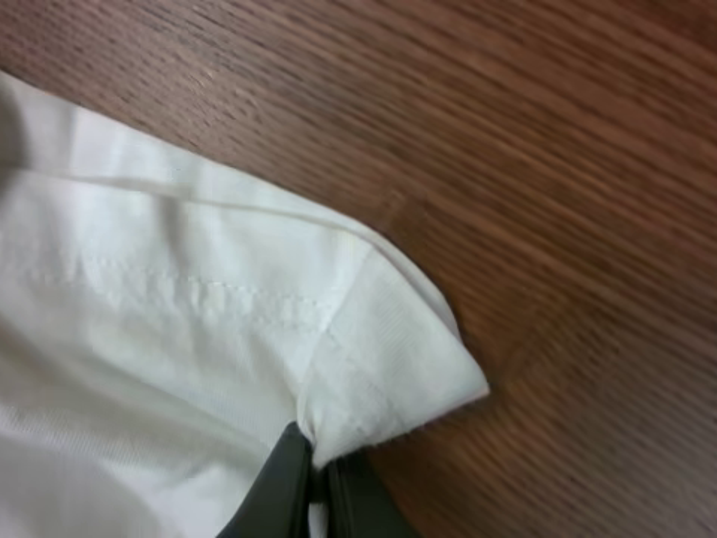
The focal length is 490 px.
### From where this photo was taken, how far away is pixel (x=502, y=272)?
It's about 94 millimetres away.

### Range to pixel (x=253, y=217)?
Roughly 95 millimetres from the viewpoint.

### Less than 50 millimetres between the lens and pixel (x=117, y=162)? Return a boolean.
False

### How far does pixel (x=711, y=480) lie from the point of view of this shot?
95 millimetres from the camera.

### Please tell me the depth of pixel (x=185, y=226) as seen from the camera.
I'd say 95 millimetres.

